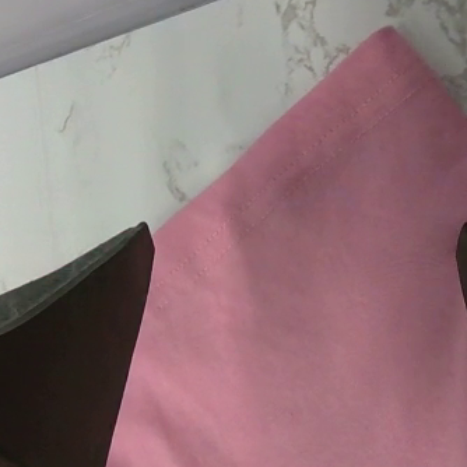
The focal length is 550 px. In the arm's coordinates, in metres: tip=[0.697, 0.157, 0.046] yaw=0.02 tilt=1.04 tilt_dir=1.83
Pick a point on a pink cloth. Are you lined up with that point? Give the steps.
Pink cloth: at (305, 369)
Where the gripper would land if it went straight down: (331, 240)
Gap right in the picture: about -0.011 m
Gap up in the picture: about -0.041 m
Picture right, in the arm's axes = (cos(yaw), sin(yaw)) = (cos(0.02), sin(0.02)) = (1.000, 0.020)
Picture up, in the arm's axes = (-sin(yaw), cos(yaw)) = (-0.020, 1.000)
Move = gap right * picture right + gap up * picture up = -0.011 * (1.000, 0.020) + (-0.041) * (-0.020, 1.000) = (-0.010, -0.041) m
New position = tip + move = (0.697, 0.157) + (-0.010, -0.041) = (0.687, 0.116) m
Distance to move = sqrt((-0.010)^2 + (-0.041)^2) = 0.042 m
Lined up (within 0.02 m)? 0.042 >= 0.02, so no
